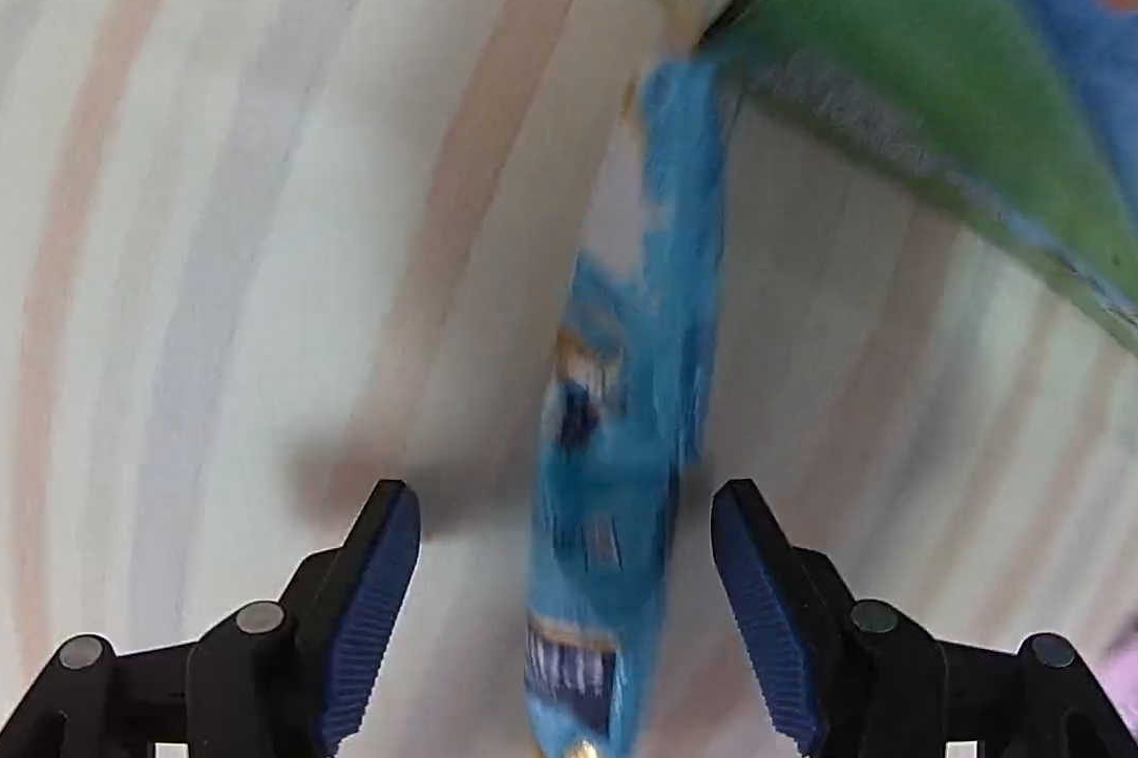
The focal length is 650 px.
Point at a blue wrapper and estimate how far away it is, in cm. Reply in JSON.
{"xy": [627, 480], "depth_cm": 9.6}
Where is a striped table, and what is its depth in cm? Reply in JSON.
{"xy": [191, 186], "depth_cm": 10.2}
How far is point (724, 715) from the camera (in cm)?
13.3
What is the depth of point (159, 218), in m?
0.102
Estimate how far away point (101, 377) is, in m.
0.105
